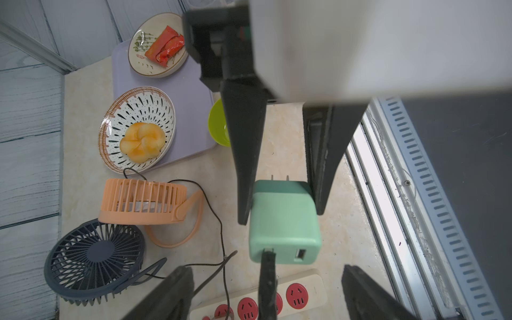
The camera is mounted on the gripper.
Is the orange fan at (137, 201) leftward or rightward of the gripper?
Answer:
left
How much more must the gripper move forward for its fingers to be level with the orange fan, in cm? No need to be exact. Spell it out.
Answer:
sixteen centimetres
